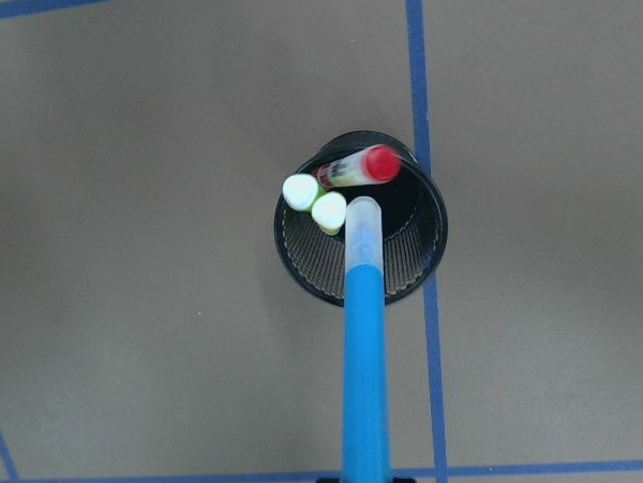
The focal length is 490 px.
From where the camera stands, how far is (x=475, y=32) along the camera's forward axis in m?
0.300

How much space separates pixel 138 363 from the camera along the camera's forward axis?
402 millimetres

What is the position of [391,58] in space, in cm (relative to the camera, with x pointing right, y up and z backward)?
(4.4, 11.5, -30.9)

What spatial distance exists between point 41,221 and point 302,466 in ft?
0.938

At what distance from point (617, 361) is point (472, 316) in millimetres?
112

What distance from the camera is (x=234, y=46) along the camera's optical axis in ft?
1.036

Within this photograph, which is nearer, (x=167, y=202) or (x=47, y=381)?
(x=167, y=202)

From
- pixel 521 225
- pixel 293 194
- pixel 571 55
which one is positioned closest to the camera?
pixel 293 194

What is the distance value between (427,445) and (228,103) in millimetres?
304

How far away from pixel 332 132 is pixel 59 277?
0.786 ft

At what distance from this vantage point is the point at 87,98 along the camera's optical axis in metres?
0.336

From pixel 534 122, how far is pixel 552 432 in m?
0.238

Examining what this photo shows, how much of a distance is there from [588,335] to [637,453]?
11.3 cm

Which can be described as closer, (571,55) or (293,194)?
(293,194)

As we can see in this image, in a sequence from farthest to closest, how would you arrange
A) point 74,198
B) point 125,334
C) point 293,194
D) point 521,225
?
point 125,334, point 74,198, point 521,225, point 293,194

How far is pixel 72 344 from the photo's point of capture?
0.402m

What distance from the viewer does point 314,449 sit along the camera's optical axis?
16.22 inches

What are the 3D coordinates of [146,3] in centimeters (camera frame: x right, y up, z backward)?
(-11.1, 15.1, -31.2)

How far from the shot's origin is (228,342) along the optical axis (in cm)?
38.8

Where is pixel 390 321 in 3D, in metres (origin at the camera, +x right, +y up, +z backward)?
(0.051, -0.059, -0.369)

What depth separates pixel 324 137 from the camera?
1.080 ft

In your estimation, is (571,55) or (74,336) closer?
(571,55)

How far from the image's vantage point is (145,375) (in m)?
0.405
